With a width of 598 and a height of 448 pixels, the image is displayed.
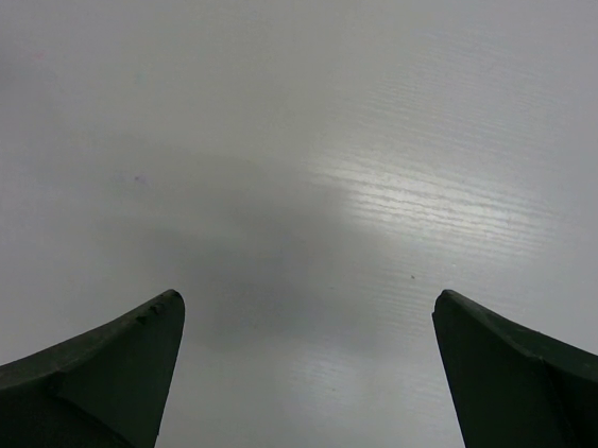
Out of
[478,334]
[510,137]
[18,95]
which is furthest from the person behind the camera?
[18,95]

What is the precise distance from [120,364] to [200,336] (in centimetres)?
20.3

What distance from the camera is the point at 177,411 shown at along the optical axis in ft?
0.981

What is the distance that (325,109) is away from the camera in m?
0.280

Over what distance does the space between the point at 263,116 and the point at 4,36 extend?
18.6 cm

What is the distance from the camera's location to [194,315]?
0.294m

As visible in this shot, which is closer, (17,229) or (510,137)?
(510,137)

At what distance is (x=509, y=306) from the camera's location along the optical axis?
0.913 feet

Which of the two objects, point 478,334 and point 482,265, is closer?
point 478,334

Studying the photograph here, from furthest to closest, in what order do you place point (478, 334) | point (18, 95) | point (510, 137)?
point (18, 95), point (510, 137), point (478, 334)

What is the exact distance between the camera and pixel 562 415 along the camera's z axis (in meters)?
0.071

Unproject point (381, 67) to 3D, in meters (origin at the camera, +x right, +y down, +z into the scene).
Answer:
(0.055, -0.103, 0.276)

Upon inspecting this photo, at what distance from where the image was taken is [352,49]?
0.277 m

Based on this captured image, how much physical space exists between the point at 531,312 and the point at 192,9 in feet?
1.009

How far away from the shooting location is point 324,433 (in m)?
0.293

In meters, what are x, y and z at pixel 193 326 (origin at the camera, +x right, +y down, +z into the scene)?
(-0.074, 0.072, 0.295)

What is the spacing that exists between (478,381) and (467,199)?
0.191 meters

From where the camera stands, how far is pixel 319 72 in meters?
0.279

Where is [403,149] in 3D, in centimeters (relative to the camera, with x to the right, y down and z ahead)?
(7.0, -5.0, 27.8)

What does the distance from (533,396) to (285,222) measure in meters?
0.216

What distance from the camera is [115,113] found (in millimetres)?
290

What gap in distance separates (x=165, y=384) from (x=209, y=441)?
20.2cm
